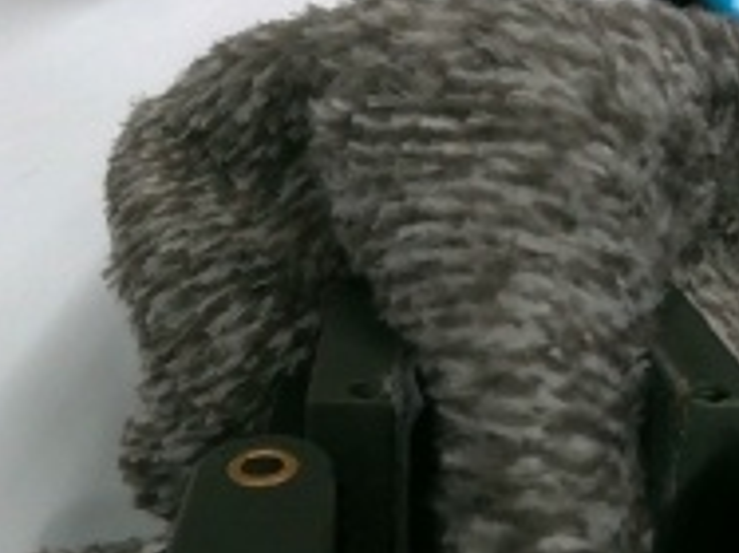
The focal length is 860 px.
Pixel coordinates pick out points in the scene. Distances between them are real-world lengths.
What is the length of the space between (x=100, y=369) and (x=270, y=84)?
94 millimetres

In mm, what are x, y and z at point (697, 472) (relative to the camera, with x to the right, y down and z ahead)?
(29, 17, 74)

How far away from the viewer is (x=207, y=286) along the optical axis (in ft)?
0.320

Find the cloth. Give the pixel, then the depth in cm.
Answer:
[515,195], 8.0 cm

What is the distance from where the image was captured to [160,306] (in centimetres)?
9.9

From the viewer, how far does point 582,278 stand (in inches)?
3.08

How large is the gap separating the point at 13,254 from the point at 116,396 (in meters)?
0.038

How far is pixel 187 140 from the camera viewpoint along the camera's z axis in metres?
0.102

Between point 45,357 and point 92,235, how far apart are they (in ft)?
0.091

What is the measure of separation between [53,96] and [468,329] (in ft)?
0.492

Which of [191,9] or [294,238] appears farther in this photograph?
[191,9]

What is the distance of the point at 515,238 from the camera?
0.079 metres

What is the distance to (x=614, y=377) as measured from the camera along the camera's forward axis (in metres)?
0.077

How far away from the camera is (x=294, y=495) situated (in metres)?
0.067

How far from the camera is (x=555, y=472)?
0.073 m

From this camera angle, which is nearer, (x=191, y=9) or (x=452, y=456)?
(x=452, y=456)

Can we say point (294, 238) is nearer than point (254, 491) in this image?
No

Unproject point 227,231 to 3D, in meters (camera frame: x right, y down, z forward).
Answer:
(-0.016, -0.005, 0.098)
